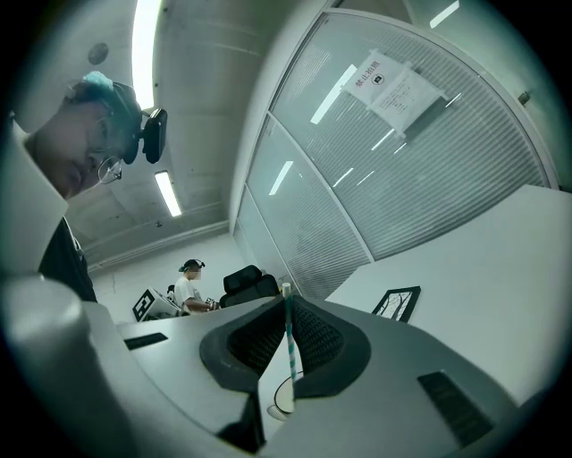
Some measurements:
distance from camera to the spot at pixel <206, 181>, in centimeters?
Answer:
279.8 centimeters.
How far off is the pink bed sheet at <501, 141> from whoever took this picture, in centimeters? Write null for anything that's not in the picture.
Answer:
null
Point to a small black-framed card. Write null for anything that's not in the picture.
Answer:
<395, 302>
